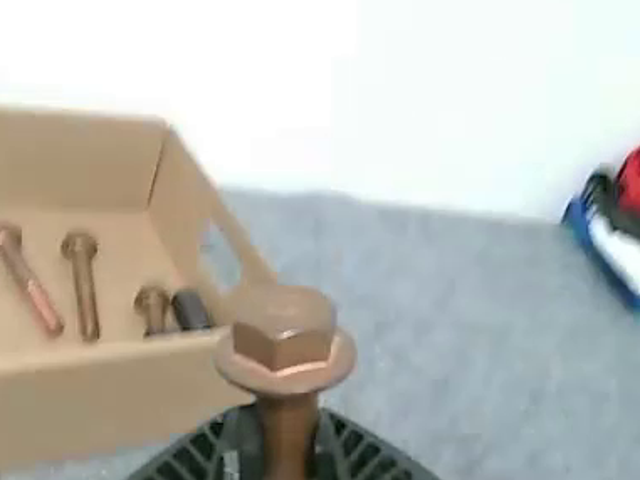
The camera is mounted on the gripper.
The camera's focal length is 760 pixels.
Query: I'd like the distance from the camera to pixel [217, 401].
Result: 14.3 in, roughly.
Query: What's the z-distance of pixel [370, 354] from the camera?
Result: Close to 18.7 in.
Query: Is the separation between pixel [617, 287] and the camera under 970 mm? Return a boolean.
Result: true
